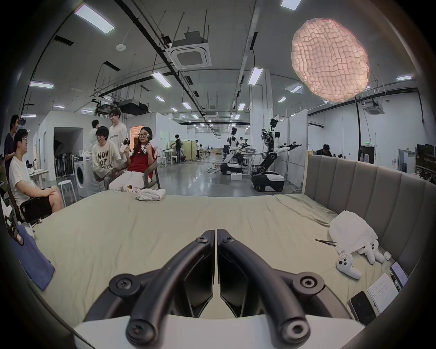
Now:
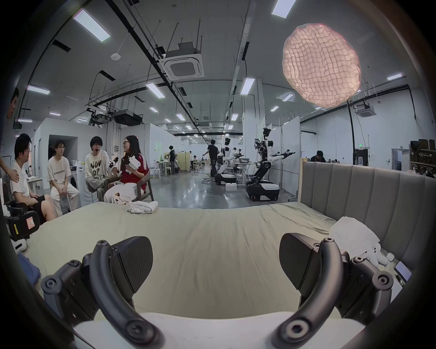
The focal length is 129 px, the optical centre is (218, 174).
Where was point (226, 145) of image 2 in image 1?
[232, 135]
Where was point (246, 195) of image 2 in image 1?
[251, 185]
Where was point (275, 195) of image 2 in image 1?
[280, 187]
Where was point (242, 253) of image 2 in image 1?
[247, 239]
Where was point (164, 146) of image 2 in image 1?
[170, 135]
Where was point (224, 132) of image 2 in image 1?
[231, 122]
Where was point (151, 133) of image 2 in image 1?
[157, 122]
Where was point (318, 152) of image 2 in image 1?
[325, 146]
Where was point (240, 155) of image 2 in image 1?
[247, 145]
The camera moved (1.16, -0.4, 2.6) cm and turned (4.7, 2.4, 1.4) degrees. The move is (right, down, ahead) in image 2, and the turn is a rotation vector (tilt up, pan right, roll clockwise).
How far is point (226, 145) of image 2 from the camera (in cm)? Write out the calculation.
In image 1: (232, 135)
Lens distortion: small
With the camera's turn undone = (232, 135) rotated by (-4.7, -2.4, -1.4) degrees = (226, 146)
Disparity in y = 146 - 145 = 1 px, too small to triangulate
Depth by eye ~ 417.9 cm
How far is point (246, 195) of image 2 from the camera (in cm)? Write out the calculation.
In image 1: (251, 185)
Lens distortion: small
With the camera's turn undone = (251, 185) rotated by (-4.7, -2.4, -1.4) degrees = (246, 195)
Disparity in x = 246 - 246 = 0 px, too small to triangulate
Depth by eye ~ 302.7 cm
